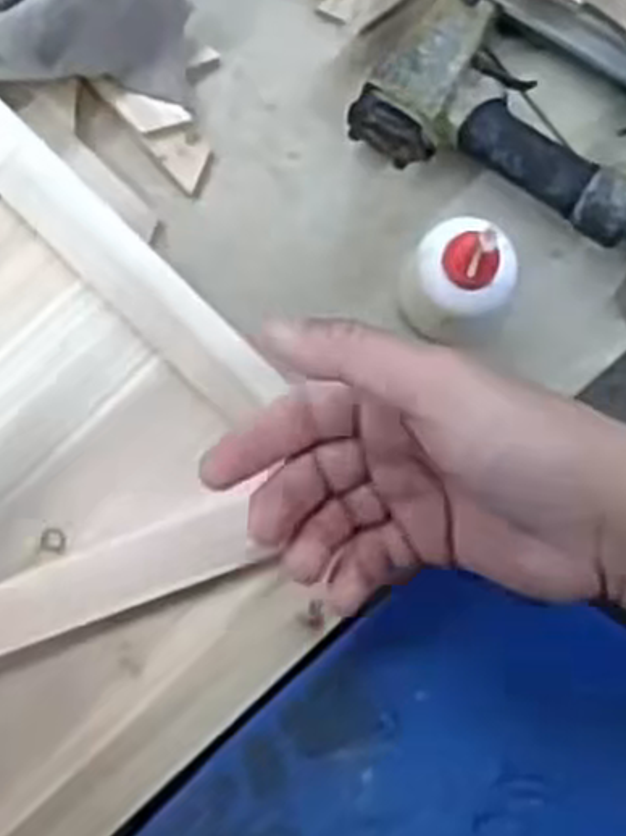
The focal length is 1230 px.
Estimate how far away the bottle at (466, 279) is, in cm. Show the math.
Edges: (459, 216), (459, 341)
Actual size ≈ 6.9 cm
Size in pixels = 341 - 216 = 125 px
Depth = focal length × actual size / size in pixels = 1230 × 6.9 / 125 = 67.9 cm
